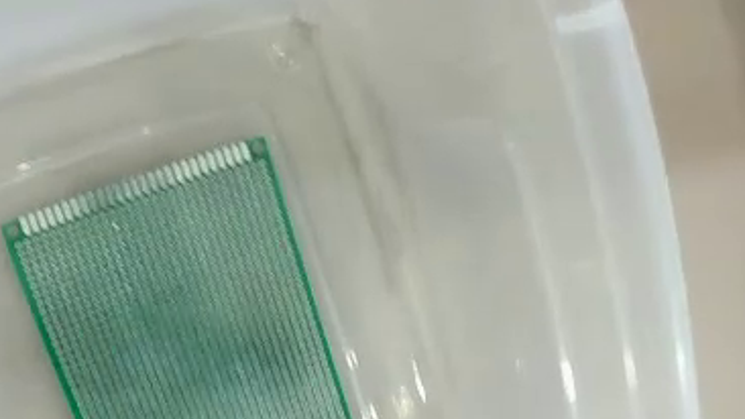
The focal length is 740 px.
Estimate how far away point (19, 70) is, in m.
0.19
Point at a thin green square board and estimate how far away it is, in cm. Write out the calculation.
Position in the image: (165, 275)
Opposite edges: (68, 401), (318, 310)
Size in the image = √((318 - 68)² + (401 - 310)²) = 266 px
Real size ≈ 8.0 cm
Depth = focal length × real size / size in the image = 740 × 8.0 / 266 = 22.3 cm
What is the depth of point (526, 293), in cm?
24.6
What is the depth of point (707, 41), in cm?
25.1
